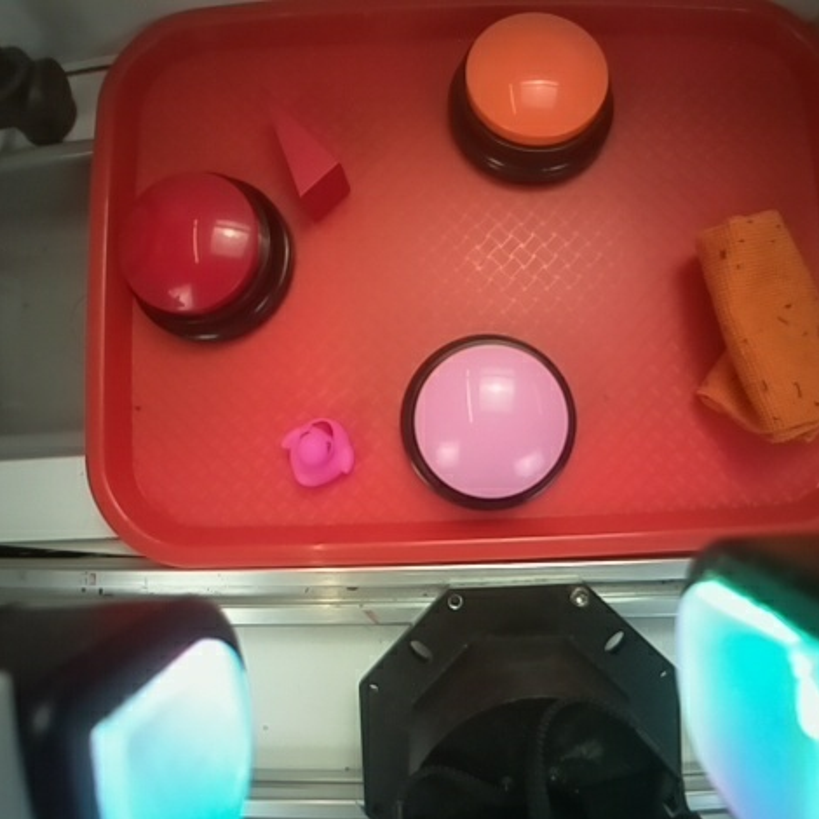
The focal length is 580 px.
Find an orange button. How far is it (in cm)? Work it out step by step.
Pixel: (539, 84)
Opposite edges: (464, 80), (609, 80)
Size in the image = 609 - 464 = 145 px
Real size ≈ 7.3 cm
Depth = focal length · real size / size in the image = 580 · 7.3 / 145 = 29.2 cm
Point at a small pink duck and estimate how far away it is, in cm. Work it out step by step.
Pixel: (321, 452)
Opposite edges: (308, 424), (330, 481)
Size in the image = √((330 - 308)² + (481 - 424)²) = 61 px
Real size ≈ 3.1 cm
Depth = focal length · real size / size in the image = 580 · 3.1 / 61 = 29.5 cm
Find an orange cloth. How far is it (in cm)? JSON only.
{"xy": [772, 323], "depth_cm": 27.9}
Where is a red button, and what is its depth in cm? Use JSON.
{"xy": [201, 248], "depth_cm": 27.9}
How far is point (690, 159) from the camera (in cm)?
31.4
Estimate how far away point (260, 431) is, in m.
0.306
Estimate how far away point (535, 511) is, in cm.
30.1
